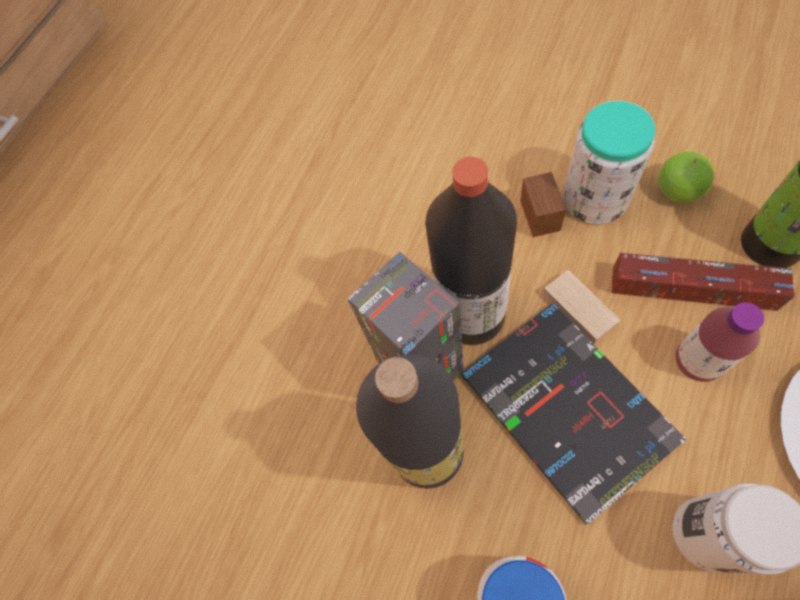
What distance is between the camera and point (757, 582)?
24.01 inches

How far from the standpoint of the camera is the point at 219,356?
78.7 cm

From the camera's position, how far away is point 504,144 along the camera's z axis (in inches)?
34.45

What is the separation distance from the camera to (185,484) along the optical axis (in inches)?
28.41

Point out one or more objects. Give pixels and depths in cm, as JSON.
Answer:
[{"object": "book", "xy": [572, 412], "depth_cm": 68.9}]

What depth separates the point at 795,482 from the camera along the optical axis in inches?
25.35

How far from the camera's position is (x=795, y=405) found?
26.13 inches

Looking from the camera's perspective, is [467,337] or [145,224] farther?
[145,224]

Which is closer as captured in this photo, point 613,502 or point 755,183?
point 613,502

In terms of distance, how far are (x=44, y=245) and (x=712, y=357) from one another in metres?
0.938

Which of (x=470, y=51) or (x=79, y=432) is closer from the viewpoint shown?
(x=79, y=432)

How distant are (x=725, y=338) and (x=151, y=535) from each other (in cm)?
68.9

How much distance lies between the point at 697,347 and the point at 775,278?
0.149m

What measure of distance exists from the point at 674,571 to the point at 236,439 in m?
0.526

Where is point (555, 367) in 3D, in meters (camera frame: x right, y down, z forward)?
(0.191, 0.083, 0.714)

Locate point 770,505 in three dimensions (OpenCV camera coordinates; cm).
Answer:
(32.3, 17.9, 50.7)

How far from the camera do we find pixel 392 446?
0.471 metres

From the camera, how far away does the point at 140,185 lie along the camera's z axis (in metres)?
0.924
